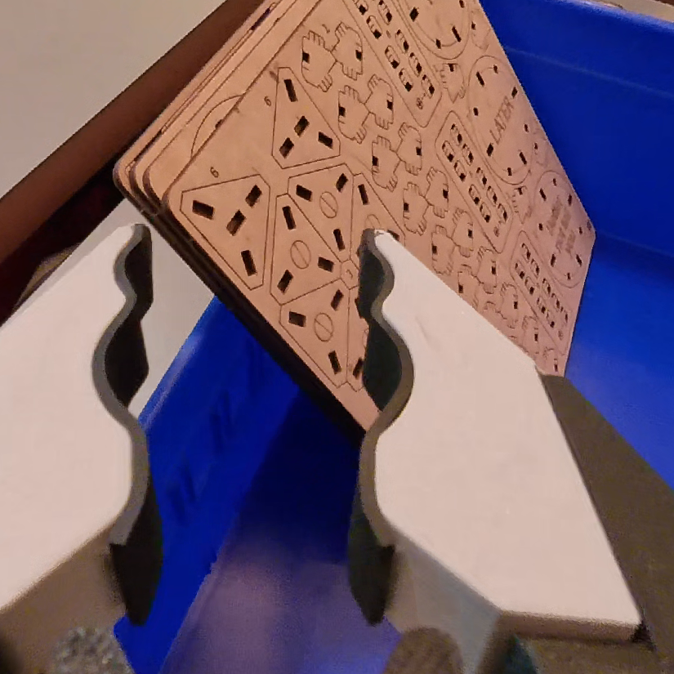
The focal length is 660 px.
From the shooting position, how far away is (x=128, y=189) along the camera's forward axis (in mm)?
144

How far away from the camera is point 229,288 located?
157 mm

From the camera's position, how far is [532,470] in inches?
3.25

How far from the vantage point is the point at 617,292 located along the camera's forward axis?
32.4 cm

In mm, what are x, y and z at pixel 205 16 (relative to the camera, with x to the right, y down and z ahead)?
(-75, -182, 354)

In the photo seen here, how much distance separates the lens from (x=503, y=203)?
10.53 inches

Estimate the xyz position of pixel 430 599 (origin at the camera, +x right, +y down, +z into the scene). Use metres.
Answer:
(0.009, 0.027, 0.073)

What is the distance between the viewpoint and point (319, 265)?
179 millimetres

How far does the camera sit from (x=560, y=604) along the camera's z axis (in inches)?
2.70

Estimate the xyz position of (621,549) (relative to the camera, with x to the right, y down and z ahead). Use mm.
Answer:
(29, 22, 74)

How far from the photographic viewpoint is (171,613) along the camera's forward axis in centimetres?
20.7

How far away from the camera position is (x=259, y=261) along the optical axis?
0.529ft
